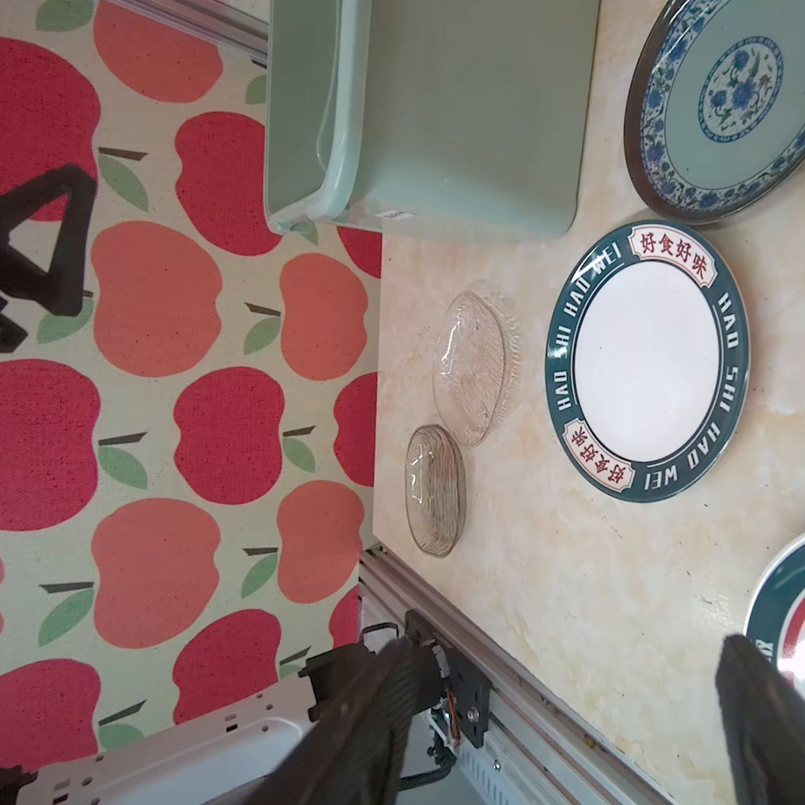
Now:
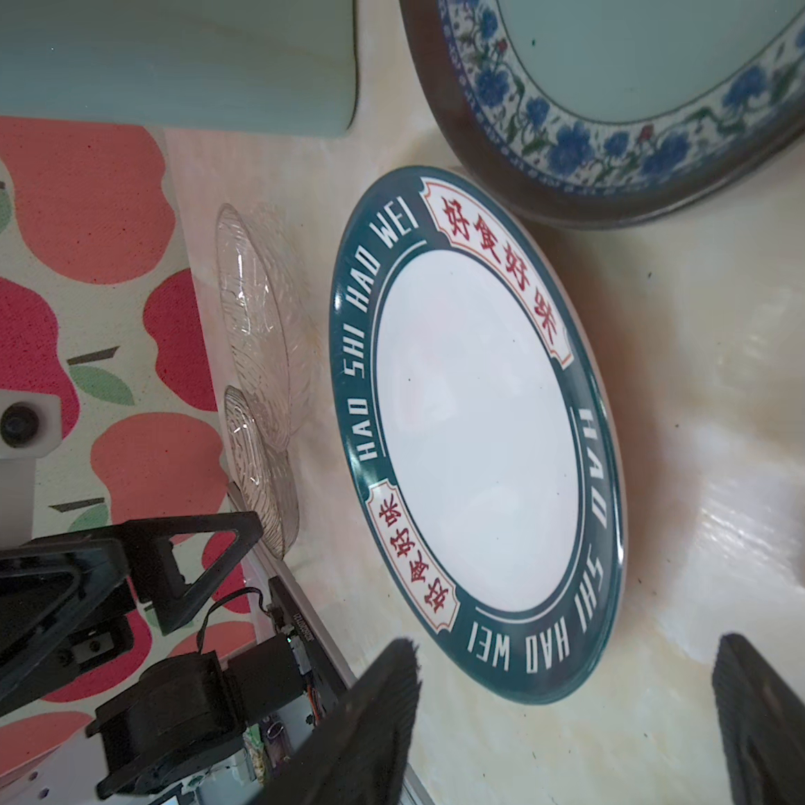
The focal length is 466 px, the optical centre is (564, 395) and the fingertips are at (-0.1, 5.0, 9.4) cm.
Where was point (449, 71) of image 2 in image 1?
[647, 184]
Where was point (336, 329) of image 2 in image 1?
[553, 330]
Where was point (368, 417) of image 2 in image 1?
[566, 382]
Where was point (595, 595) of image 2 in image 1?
[729, 405]
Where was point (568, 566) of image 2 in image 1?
[712, 401]
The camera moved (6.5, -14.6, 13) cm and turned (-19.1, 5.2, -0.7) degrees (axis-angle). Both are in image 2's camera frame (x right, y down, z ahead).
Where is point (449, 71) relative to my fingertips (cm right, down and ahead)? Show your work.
Match in image 1: (647, 184)
Lens distortion: small
Without the rotation = (647, 184) rotated by (19.1, -5.2, 0.7) degrees = (623, -40)
Parallax in x = 623 - 449 = 174 px
Pixels from centre = 623 - 564 = 59 px
Depth = (focal length * move right - pixels from centre * move ahead) / parallax = (466 * 6.5 - 59 * 13) / 174 = (3029 - 767) / 174 = 2262 / 174 = 13.0 cm
Right of the camera: about -3.2 cm
Down from the camera: about -8.5 cm
Offset = (right, down, depth) - fingertips = (-3.2, -8.5, 13.0) - (-0.1, 5.0, 9.4) = (-3.1, -13.5, 3.6) cm
Between the fingers? no
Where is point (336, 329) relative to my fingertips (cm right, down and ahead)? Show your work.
Match in image 1: (553, 330)
Lens distortion: small
Without the rotation = (553, 330) rotated by (19.1, -5.2, 0.7) degrees = (508, 156)
Parallax in y = 156 - 329 = -173 px
Pixels from centre = 156 - 395 = -239 px
Depth = (focal length * move down - pixels from centre * move ahead) / parallax = (466 * (-14.6) - (-239) * 13) / (-173) = (-6803.6 - (-3107)) / (-173) = -3696.6 / (-173) = 21.4 cm
Right of the camera: about -10.5 cm
Down from the camera: about -2.8 cm
Offset = (right, down, depth) - fingertips = (-10.5, -2.8, 21.4) - (-0.1, 5.0, 9.4) = (-10.4, -7.8, 12.0) cm
Between the fingers? no
